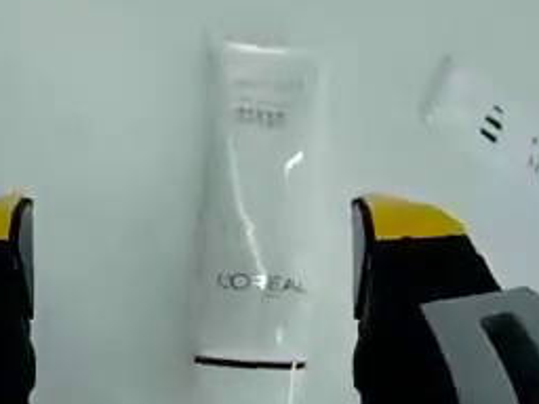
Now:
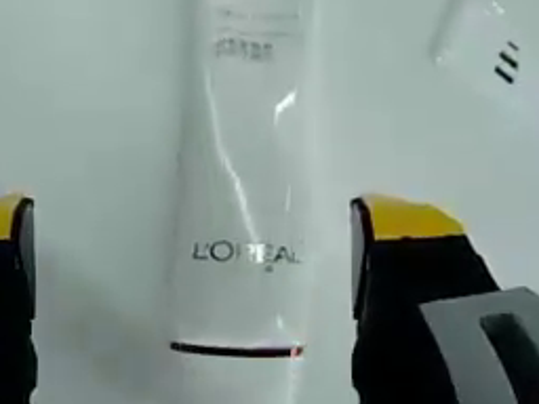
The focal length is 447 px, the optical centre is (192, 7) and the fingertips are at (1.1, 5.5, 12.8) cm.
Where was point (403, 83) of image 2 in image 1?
[396, 142]
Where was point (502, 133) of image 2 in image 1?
[486, 186]
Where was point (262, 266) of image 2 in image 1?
[273, 294]
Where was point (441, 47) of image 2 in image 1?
[431, 106]
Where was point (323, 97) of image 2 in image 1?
[326, 153]
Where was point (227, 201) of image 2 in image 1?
[243, 241]
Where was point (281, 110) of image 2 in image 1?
[290, 166]
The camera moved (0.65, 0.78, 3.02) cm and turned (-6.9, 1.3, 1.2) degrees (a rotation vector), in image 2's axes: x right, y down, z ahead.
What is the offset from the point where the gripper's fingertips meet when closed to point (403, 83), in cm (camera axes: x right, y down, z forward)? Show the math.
Same point in image 1: (396, 142)
Lens distortion: too large to triangulate
Depth by eye ≈ 17.8 cm
Right of the camera ≈ 9.2 cm
Down from the camera ≈ 3.3 cm
From the fingertips = (right, down, depth) - fingertips = (9.2, 3.3, 17.8) - (1.1, 5.5, 12.8) = (8.1, -2.2, 5.0) cm
Would the fingertips close on that exact spot? no
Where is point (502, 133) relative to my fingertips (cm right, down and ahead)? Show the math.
Same point in image 1: (486, 186)
Lens distortion: too large to triangulate
Depth by eye ≈ 16.5 cm
Right of the camera ≈ 14.4 cm
Down from the camera ≈ 5.9 cm
From the fingertips = (right, down, depth) - fingertips = (14.4, 5.9, 16.5) - (1.1, 5.5, 12.8) = (13.3, 0.4, 3.7) cm
Would the fingertips close on that exact spot? no
